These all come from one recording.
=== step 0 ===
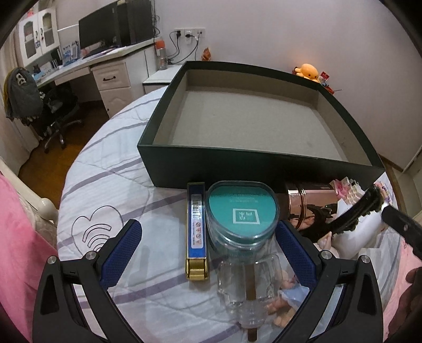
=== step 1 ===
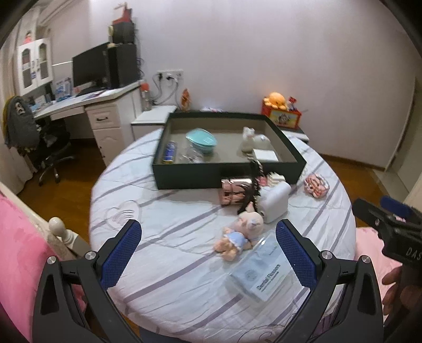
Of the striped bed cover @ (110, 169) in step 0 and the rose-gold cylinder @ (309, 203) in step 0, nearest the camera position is the rose-gold cylinder.
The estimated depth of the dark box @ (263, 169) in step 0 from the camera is 12.5 cm.
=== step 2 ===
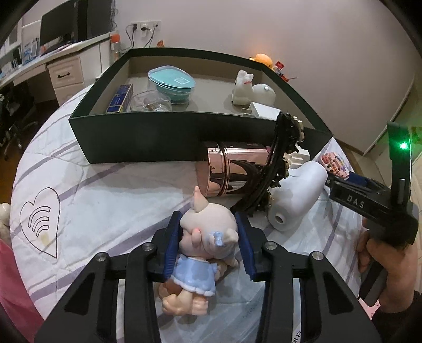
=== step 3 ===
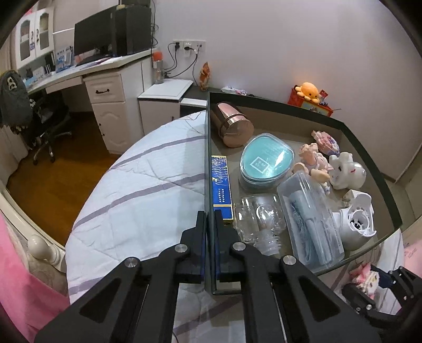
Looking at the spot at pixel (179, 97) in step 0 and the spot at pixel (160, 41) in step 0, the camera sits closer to the spot at pixel (179, 97) in step 0.
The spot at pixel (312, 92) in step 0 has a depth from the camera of 25.9 cm.
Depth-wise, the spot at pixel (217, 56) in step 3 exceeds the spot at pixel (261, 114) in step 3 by 74.4 cm.
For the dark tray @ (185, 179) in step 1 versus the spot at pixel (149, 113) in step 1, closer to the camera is the dark tray @ (185, 179) in step 1.
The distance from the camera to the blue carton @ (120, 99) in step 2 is 17.0 cm.
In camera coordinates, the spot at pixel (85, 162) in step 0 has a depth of 16.4 cm.
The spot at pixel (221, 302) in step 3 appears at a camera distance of 9.8 cm.
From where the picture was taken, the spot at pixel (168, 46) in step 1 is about 104.8 cm away.
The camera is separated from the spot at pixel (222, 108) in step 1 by 141.9 cm.
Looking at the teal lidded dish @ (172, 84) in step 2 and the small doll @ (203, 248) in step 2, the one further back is the teal lidded dish.
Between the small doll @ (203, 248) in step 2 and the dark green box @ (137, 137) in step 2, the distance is 9.4 cm.
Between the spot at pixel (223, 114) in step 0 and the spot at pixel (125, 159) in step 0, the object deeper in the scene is the spot at pixel (223, 114) in step 0.
